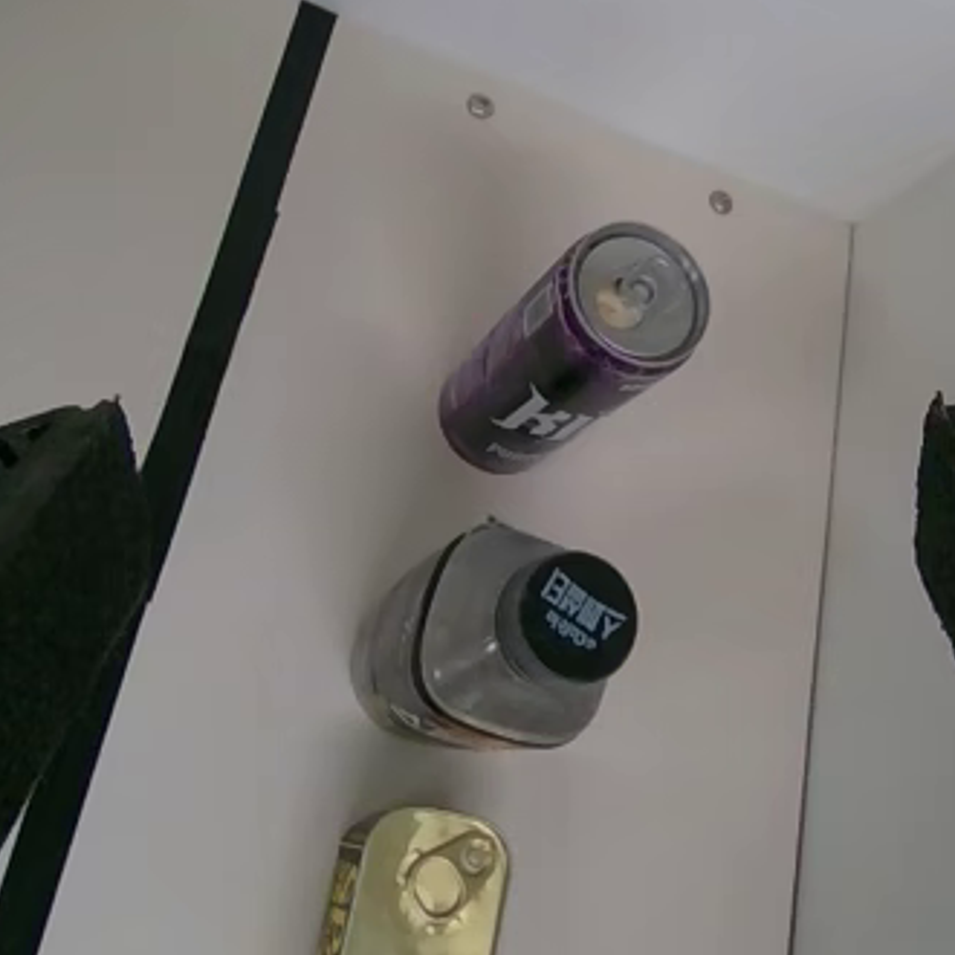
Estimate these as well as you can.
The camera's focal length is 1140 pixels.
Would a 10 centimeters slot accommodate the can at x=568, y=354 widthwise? yes
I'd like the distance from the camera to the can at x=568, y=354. approximately 0.395 meters
